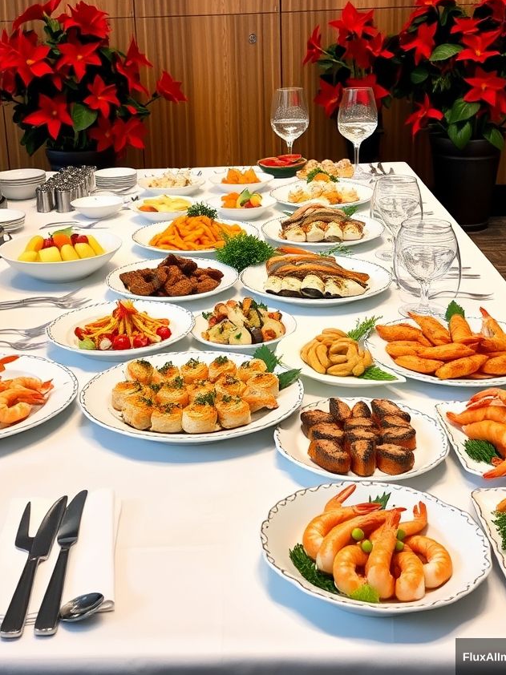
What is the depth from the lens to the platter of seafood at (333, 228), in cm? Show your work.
Edge pixels: (263, 224), (383, 231)
Physical size parallel to the image plane: about 29.9 cm
Size in pixels = sqrt((383 - 263)^2 + (231 - 224)^2) = 120 px
Focal length: about 870 px
Distance = focal length * physical size / size in pixels = 870 * 29.9 / 120 = 216.8 cm
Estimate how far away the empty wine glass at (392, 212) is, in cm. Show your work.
Edge pixels: (374, 179), (391, 255)
Physical size parallel to the image plane: about 18.8 cm
Size in pixels = sqrt((391 - 374)^2 + (255 - 179)^2) = 78 px
Distance = focal length * physical size / size in pixels = 870 * 18.8 / 78 = 209.7 cm
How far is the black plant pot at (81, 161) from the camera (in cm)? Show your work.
Edge pixels: (46, 156), (117, 156)
Physical size parallel to the image plane: about 36.2 cm
Size in pixels = 117 - 46 = 71 px
Distance = focal length * physical size / size in pixels = 870 * 36.2 / 71 = 443.6 cm
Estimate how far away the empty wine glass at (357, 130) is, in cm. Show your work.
Edge pixels: (356, 87), (356, 170)
Physical size parallel to the image plane: about 26.8 cm
Size in pixels = 170 - 87 = 83 px
Distance = focal length * physical size / size in pixels = 870 * 26.8 / 83 = 280.9 cm
